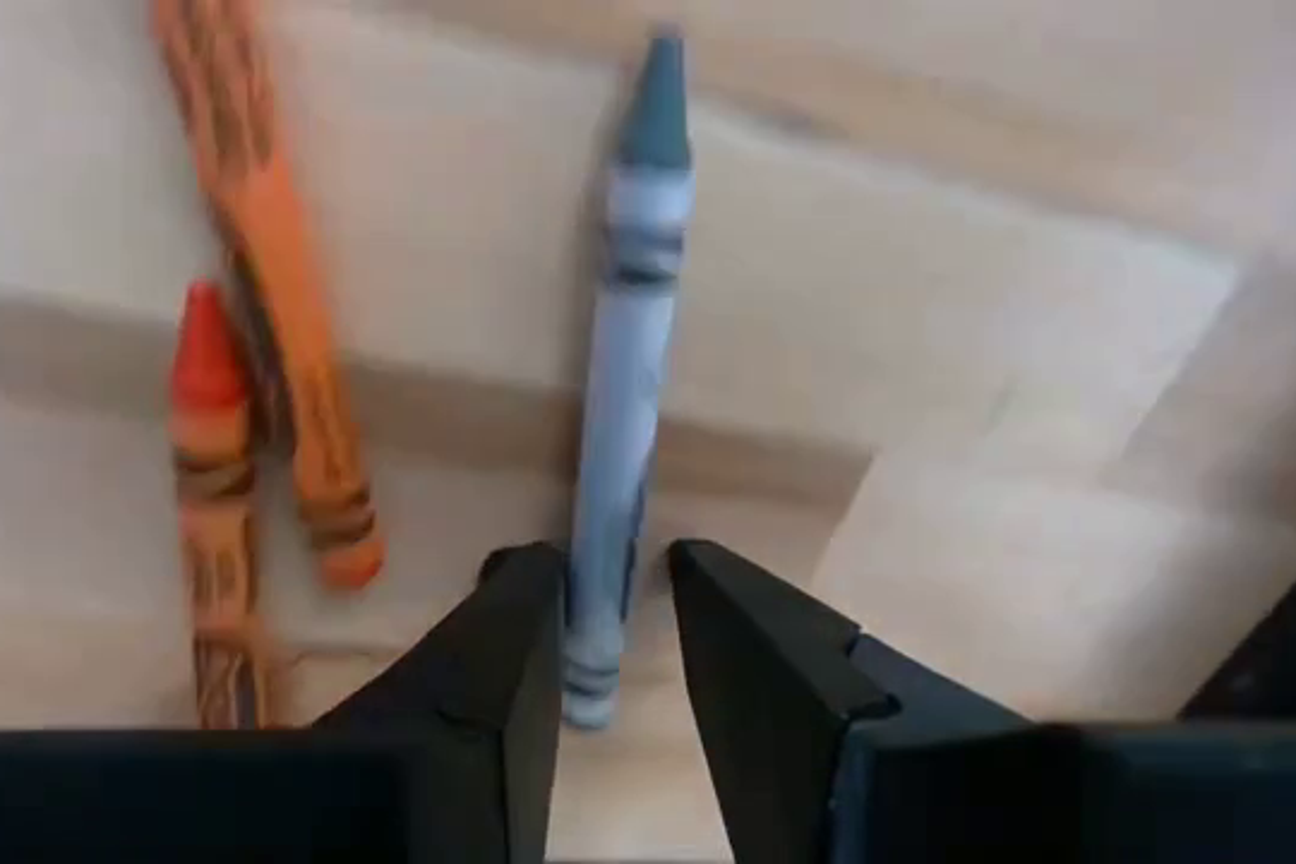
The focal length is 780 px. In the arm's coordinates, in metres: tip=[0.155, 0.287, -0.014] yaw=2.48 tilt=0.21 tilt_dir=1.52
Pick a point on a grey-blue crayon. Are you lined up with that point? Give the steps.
Grey-blue crayon: at (620, 361)
Going straight down, the gripper lands at: (634, 562)
Gap right in the image ≈ -0.004 m
Gap up in the image ≈ 0.035 m
Image right, in the arm's axes = (cos(yaw), sin(yaw)) = (cos(2.48), sin(2.48)) = (-0.789, 0.614)
Image up, in the arm's axes = (-sin(yaw), cos(yaw)) = (-0.614, -0.789)
Move = gap right × image right + gap up × image up = -0.004 × (-0.789, 0.614) + 0.035 × (-0.614, -0.789) = (-0.018, -0.030) m
New position = tip + move = (0.155, 0.287) + (-0.018, -0.030) = (0.137, 0.257) m
Distance to move = √((-0.018)² + (-0.030)²) = 0.035 m
Lined up (within 0.02 m)? 0.035 ≥ 0.02, so no
